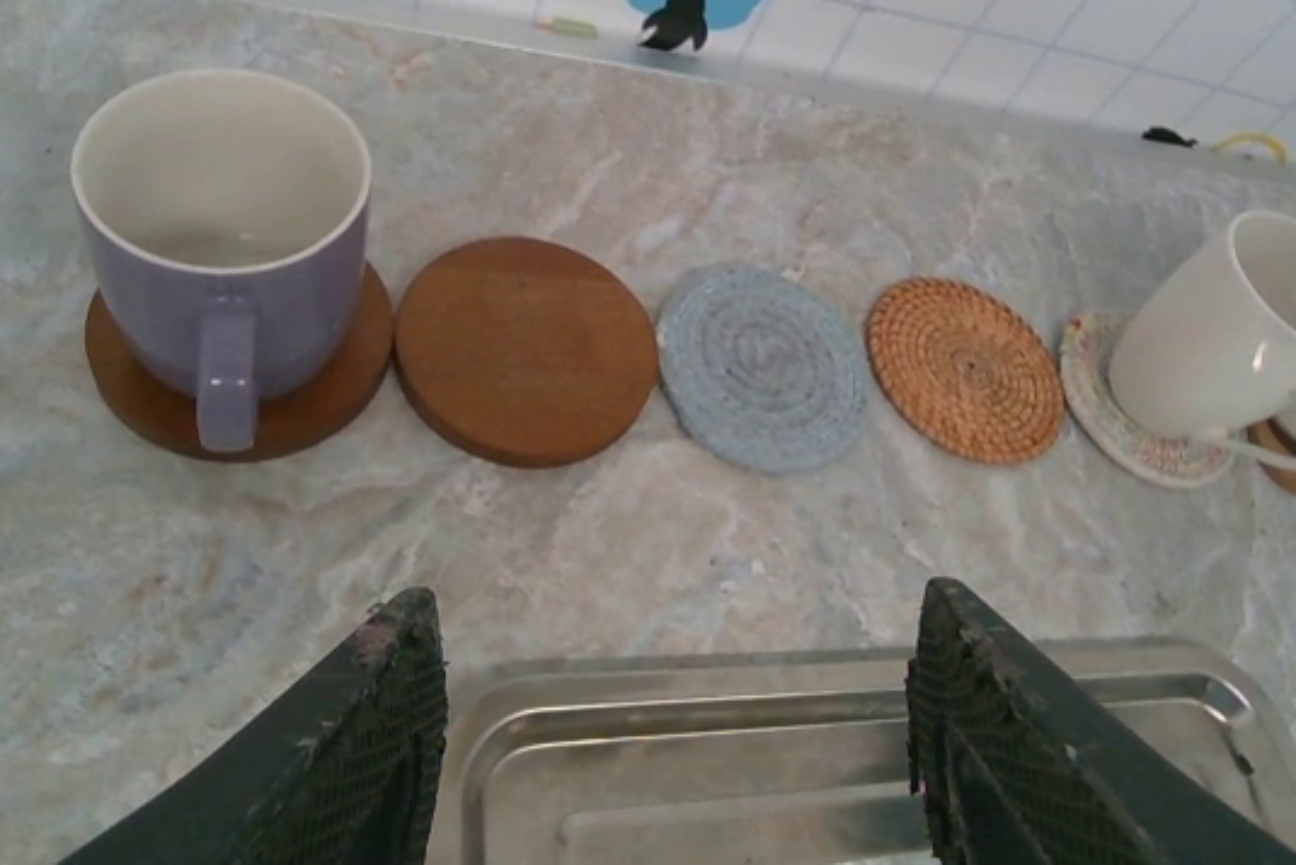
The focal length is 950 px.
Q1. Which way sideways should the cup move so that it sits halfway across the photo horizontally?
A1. right

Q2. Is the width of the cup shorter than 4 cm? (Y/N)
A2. N

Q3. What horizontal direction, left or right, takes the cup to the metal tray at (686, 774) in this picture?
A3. right

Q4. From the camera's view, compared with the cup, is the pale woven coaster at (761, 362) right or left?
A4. right

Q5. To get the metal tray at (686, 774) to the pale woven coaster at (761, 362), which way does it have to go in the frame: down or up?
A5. up

